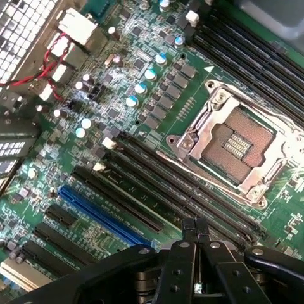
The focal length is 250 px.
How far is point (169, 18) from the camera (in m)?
0.20
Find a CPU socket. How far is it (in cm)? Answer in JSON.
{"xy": [236, 148], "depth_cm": 20.9}
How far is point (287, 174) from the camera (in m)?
0.21
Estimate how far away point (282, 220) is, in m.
0.21
